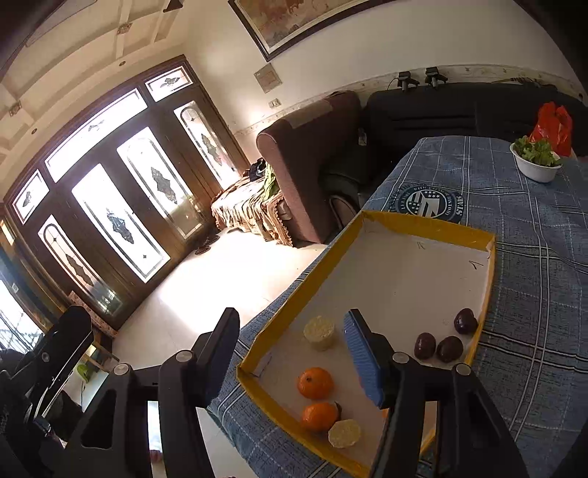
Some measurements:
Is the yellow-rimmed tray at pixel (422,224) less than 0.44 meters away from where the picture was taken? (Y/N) Y
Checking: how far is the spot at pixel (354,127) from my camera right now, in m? approximately 1.456 meters
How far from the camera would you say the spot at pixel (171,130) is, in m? approximately 2.380 meters
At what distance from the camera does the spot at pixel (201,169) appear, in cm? approximately 280.3 centimeters
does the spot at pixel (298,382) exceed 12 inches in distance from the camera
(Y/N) N
